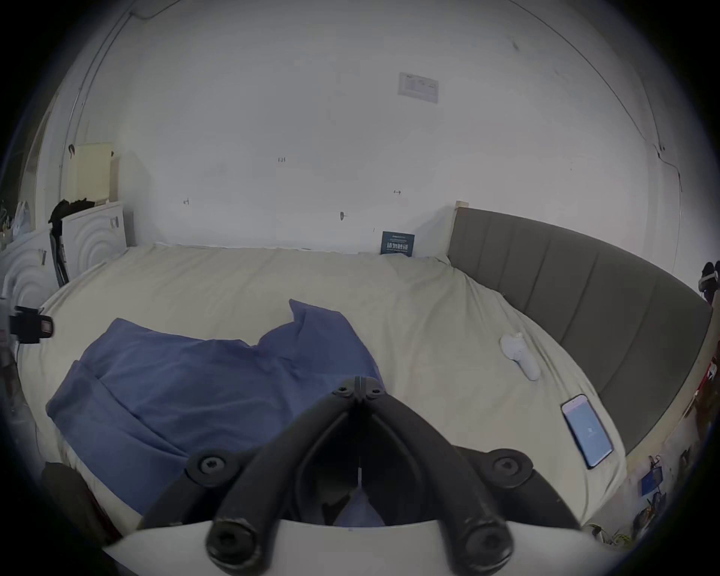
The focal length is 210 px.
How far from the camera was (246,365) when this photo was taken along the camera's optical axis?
0.30 meters

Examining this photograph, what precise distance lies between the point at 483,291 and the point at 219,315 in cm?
76.6

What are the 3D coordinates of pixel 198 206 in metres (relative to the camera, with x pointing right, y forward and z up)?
(-0.952, 0.961, 0.485)

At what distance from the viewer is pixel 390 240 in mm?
1127

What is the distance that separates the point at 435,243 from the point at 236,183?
1.16m

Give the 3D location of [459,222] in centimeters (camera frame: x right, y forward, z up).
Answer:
(49.1, 94.8, 32.6)

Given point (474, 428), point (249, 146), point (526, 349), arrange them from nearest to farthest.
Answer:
point (474, 428), point (526, 349), point (249, 146)

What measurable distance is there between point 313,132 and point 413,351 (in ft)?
3.54

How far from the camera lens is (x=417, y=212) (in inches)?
42.25

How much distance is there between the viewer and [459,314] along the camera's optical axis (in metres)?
0.52

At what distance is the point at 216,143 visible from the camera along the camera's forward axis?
0.83 m

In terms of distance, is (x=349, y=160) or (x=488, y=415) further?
(x=349, y=160)

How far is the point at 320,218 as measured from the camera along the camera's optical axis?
41.62 inches

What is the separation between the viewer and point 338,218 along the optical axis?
1066 mm

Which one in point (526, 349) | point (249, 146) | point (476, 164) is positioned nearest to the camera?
point (526, 349)

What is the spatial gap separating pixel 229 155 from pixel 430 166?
3.574 feet

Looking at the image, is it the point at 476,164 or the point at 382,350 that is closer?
the point at 382,350

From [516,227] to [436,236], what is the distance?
0.59m

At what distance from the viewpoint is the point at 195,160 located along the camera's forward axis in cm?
84.6

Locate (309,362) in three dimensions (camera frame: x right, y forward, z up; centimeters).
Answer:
(-8.2, 32.8, -12.1)

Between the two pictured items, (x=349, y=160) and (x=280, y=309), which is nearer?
(x=280, y=309)

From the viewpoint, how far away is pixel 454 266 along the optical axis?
963 millimetres

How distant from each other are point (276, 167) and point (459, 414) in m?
1.20
